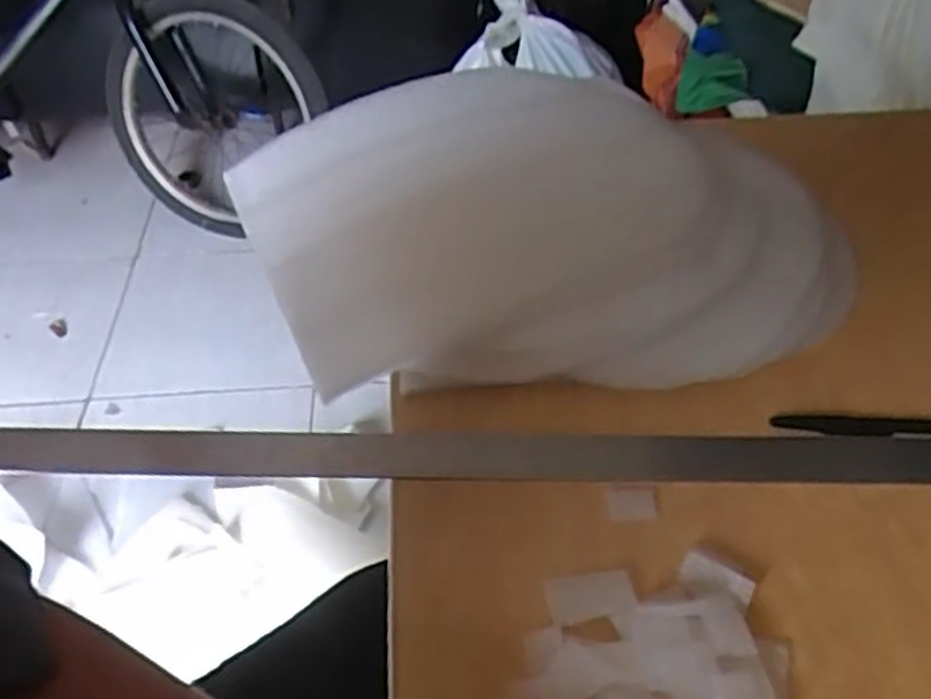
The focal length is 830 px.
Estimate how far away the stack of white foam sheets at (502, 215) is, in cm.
54.5
